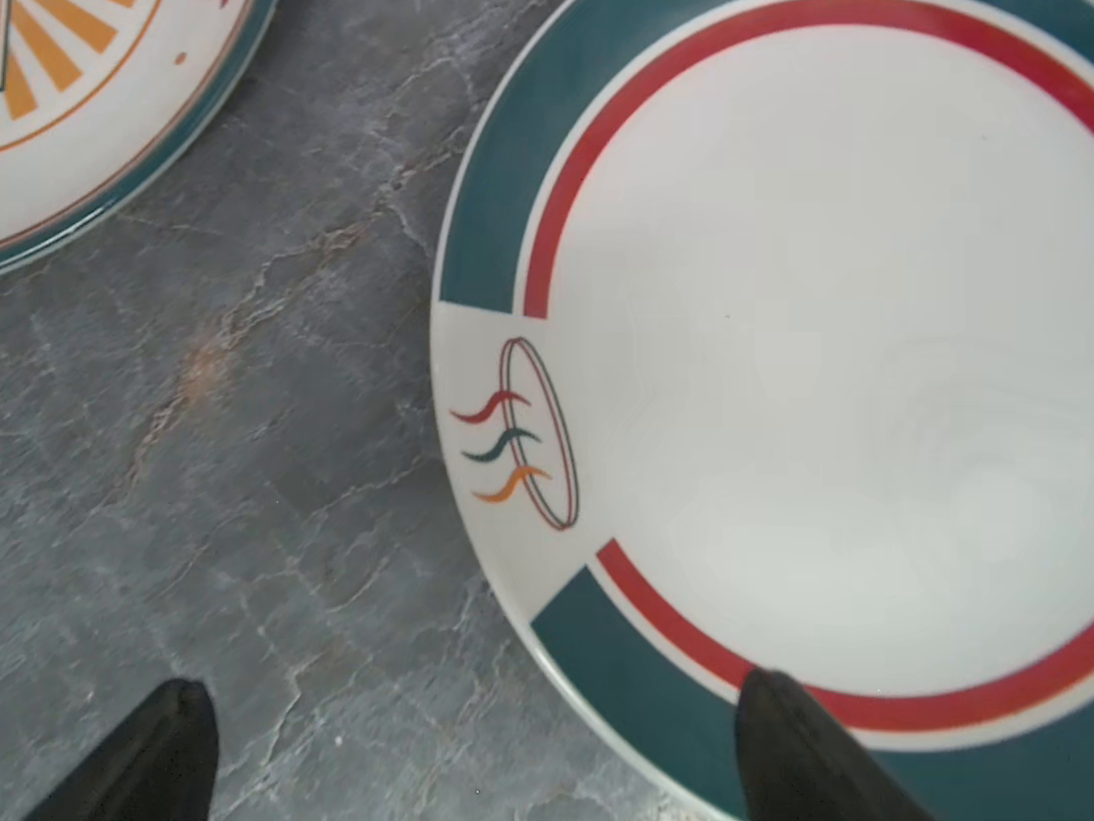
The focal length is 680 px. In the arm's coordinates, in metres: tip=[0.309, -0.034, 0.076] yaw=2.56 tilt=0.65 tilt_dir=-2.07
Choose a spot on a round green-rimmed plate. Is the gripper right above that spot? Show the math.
Round green-rimmed plate: at (872, 367)
Where the gripper would land: (484, 601)
Gap right in the image ≈ 0.094 m
Gap up in the image ≈ 0.051 m
Image right, in the arm's axes = (cos(yaw), sin(yaw)) = (cos(2.56), sin(2.56)) = (-0.836, 0.549)
Image up, in the arm's axes = (-sin(yaw), cos(yaw)) = (-0.549, -0.836)
Move = gap right · image right + gap up · image up = 0.094 · (-0.836, 0.549) + 0.051 · (-0.549, -0.836) = (-0.107, 0.009) m
Target = tip + move = (0.309, -0.034) + (-0.107, 0.009) = (0.202, -0.025) m
Length of the move = √((-0.107)² + 0.009²) = 0.107 m
Lined up (within 0.02 m)? 0.107 ≥ 0.02, so no
